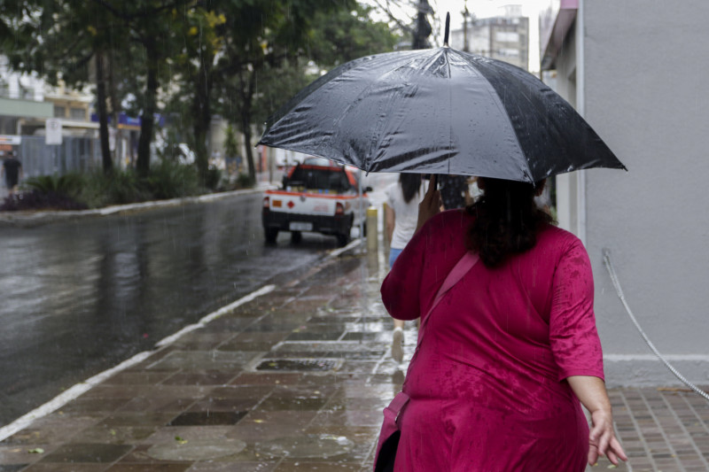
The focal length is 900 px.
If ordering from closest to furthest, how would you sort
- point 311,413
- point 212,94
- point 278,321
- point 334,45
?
1. point 311,413
2. point 278,321
3. point 334,45
4. point 212,94

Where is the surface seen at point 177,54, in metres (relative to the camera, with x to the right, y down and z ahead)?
(-4.48, -4.60, 22.80)

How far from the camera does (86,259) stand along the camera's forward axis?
15812mm

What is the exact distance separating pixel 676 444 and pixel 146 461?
3.06 meters

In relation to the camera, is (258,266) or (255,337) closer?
(255,337)

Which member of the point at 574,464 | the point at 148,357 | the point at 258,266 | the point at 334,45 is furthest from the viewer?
the point at 334,45

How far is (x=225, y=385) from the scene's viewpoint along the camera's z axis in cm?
701

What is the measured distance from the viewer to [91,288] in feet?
41.2

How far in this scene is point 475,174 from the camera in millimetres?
2492

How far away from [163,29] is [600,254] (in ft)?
40.6

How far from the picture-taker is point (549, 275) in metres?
2.41

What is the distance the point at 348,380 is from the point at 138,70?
2774cm

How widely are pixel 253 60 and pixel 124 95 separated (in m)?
5.32

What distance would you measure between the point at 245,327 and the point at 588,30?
487cm

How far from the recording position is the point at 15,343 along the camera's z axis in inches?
352

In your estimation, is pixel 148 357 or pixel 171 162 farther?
pixel 171 162

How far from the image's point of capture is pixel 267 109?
44344 mm

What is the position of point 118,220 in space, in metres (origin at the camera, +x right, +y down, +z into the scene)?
(-6.47, -0.41, 24.64)

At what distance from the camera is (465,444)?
2.39 meters

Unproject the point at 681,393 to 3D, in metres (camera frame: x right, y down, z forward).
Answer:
(2.33, 1.12, 6.41)

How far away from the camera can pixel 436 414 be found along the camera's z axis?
96.4 inches

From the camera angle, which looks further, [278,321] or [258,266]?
[258,266]

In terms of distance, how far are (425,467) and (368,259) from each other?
12.7 metres
